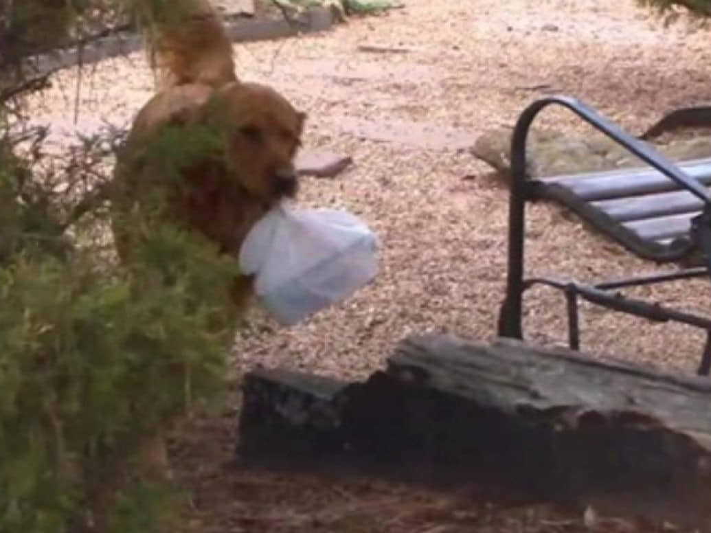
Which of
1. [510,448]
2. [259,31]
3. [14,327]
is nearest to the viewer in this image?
[14,327]

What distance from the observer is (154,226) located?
498 centimetres

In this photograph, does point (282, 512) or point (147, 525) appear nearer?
point (147, 525)

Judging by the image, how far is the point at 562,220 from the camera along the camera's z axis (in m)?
13.1

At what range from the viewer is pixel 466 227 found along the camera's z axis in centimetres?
1295

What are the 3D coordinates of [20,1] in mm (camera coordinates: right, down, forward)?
(-448, -354, 5426)

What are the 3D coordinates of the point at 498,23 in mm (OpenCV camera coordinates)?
(850, -1445, 24103)

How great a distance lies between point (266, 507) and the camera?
7.33m

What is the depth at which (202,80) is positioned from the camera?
692 cm

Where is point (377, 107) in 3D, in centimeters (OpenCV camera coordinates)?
(10, -69, 1759)

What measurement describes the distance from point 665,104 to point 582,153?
14.3 feet

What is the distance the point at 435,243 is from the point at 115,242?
7590 mm

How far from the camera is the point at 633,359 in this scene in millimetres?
9745

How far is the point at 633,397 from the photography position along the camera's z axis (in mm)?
7086

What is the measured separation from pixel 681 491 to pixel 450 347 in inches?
34.0

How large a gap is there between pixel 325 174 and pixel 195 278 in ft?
31.4

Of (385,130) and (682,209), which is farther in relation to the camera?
(385,130)

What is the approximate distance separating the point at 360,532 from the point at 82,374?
2828 mm

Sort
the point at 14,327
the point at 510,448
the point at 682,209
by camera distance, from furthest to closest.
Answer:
the point at 682,209, the point at 510,448, the point at 14,327

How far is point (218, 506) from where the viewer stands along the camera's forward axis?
731 centimetres

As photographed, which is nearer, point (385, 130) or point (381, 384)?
point (381, 384)

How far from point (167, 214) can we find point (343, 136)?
10.7m

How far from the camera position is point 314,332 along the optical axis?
10267 mm
